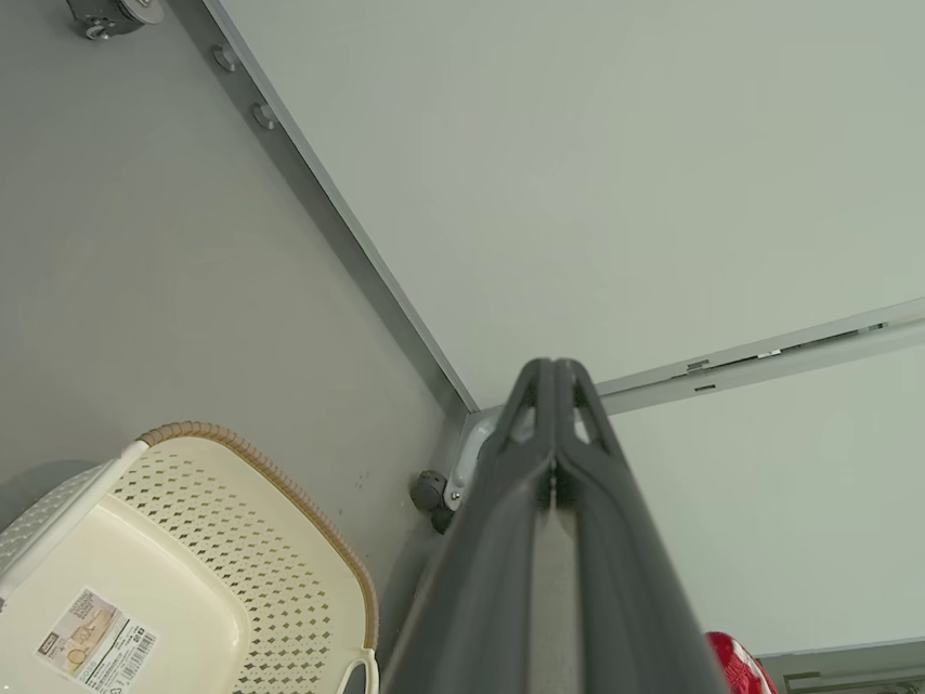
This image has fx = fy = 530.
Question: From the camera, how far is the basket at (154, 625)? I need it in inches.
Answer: Around 18.0 in.

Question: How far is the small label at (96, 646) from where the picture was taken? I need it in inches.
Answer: Roughly 16.3 in.

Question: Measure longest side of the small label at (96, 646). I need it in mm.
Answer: I'd put the small label at (96, 646) at 79 mm.

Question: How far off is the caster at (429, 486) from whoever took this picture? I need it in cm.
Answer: That's 85.0 cm.

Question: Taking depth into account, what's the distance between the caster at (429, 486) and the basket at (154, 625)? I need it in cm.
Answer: Straight line: 42.7 cm.

